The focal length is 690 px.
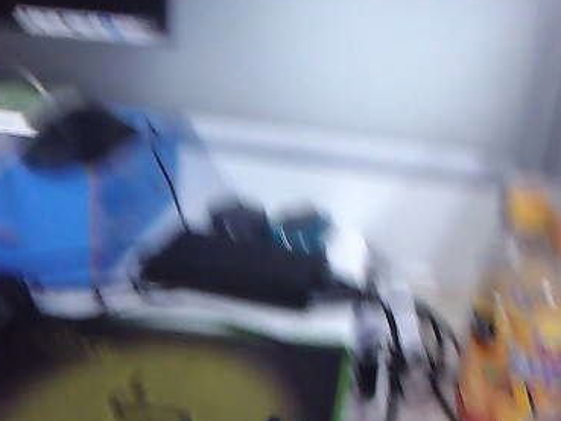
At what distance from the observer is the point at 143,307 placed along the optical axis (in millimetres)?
611

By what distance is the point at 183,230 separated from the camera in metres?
0.68

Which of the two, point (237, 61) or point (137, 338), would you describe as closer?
point (137, 338)

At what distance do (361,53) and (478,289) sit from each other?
11.62 inches

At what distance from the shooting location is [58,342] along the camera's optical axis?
1.860 feet

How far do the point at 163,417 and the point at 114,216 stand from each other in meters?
0.20

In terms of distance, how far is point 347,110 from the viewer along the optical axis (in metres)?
0.76

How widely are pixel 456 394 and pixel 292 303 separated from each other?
161 millimetres

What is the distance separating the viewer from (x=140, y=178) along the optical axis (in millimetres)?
666

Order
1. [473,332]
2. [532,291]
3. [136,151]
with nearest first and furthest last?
1. [532,291]
2. [473,332]
3. [136,151]

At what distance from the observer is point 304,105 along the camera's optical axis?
2.508ft

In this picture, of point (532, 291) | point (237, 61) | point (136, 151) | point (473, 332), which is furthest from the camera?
point (237, 61)

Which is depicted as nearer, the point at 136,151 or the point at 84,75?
the point at 136,151

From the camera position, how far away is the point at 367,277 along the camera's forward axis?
0.66m

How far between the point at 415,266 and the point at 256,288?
0.24 m

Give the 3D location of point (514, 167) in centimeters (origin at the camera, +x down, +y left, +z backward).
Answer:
(-4.6, -25.6, -73.6)

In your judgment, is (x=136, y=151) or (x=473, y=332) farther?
(x=136, y=151)

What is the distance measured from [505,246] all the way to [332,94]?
29.9 centimetres

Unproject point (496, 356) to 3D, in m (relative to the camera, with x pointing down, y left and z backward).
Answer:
(0.114, -0.168, -0.538)

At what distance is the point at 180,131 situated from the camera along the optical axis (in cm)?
74.3

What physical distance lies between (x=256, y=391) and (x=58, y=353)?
15.4 cm

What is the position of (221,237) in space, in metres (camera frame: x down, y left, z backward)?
(0.026, 0.056, -0.675)

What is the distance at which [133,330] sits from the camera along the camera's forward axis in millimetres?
583
